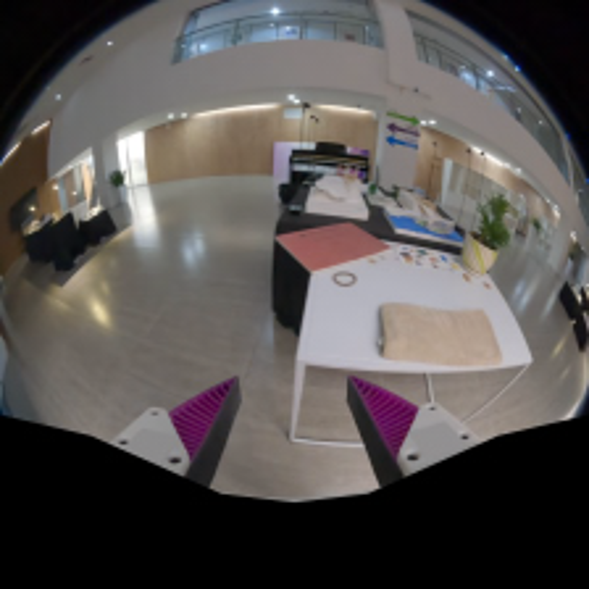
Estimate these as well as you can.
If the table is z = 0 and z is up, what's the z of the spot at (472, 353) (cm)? 2.1
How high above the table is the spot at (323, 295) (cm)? 0.0
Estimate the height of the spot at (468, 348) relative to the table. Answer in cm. 2.3
